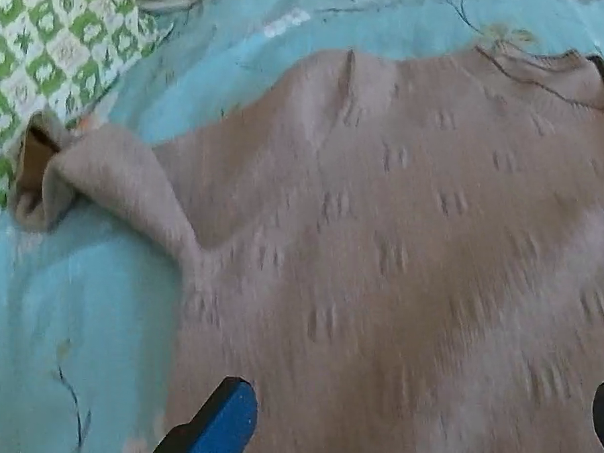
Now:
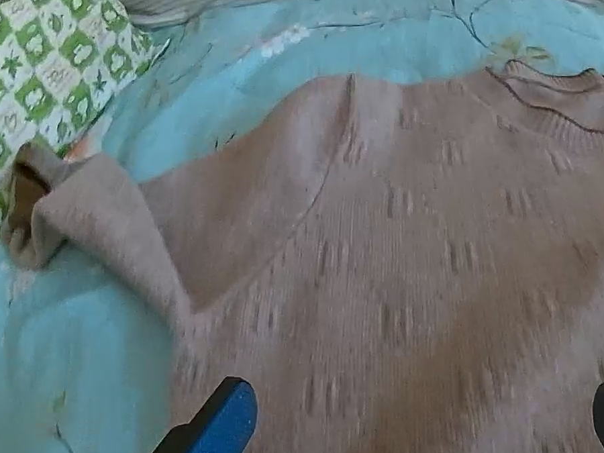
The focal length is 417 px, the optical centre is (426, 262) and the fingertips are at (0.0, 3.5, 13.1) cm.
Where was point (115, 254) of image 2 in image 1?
[128, 202]
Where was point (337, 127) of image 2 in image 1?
[338, 95]
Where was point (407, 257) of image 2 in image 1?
[403, 203]
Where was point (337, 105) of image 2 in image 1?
[337, 75]
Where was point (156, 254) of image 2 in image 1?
[167, 203]
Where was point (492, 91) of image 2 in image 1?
[480, 67]
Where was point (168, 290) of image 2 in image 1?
[178, 235]
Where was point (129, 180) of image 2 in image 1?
[140, 142]
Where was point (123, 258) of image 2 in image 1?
[136, 205]
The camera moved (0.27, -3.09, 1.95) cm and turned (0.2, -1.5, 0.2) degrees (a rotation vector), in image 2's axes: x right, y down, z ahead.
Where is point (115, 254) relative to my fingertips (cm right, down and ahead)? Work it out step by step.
Match in image 1: (128, 202)
Lens distortion: too large to triangulate
Depth by eye: about 19.0 cm
Right of the camera: about -17.8 cm
Down from the camera: about -0.4 cm
From the fingertips = (right, down, depth) - fingertips = (-17.8, -0.4, 19.0) - (0.0, 3.5, 13.1) = (-17.8, -3.9, 5.9) cm
Between the fingers? no
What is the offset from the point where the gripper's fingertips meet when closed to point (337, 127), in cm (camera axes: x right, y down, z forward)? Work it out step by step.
Match in image 1: (338, 95)
Lens distortion: too large to triangulate
Depth by eye: about 26.8 cm
Right of the camera: about -6.0 cm
Down from the camera: about -9.1 cm
From the fingertips = (right, down, depth) - fingertips = (-6.0, -9.1, 26.8) - (0.0, 3.5, 13.1) = (-6.0, -12.6, 13.7) cm
Between the fingers? no
